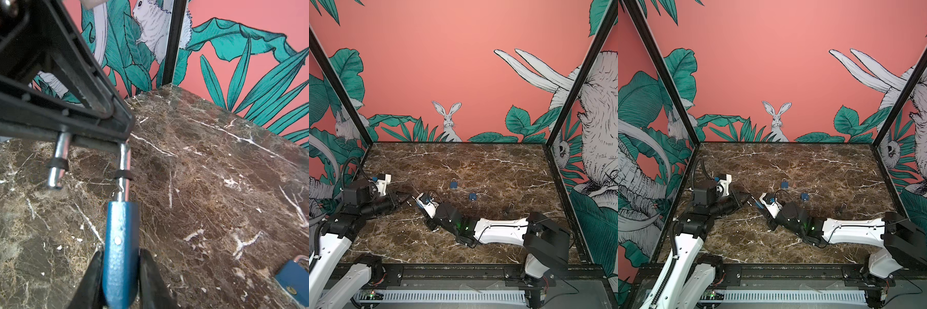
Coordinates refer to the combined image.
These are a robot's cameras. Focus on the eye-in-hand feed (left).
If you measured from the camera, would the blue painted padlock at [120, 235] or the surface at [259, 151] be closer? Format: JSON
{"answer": "blue painted padlock at [120, 235]"}
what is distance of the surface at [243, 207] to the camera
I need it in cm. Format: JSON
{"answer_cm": 35.0}
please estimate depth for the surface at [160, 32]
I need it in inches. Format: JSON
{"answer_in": 24.8}
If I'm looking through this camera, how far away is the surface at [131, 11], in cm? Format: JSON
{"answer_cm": 51.4}
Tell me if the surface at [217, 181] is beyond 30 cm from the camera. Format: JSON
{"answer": true}
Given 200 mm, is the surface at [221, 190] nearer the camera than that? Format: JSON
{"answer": false}
